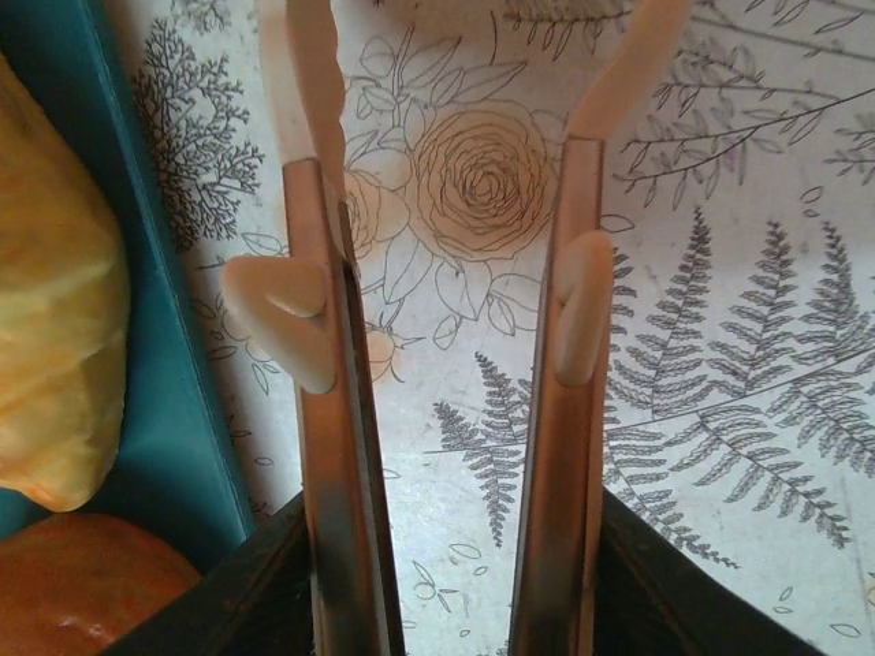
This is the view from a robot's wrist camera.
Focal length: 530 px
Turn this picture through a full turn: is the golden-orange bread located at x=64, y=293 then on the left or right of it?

left

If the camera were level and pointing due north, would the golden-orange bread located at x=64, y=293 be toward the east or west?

west

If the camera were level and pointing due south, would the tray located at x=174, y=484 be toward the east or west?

east

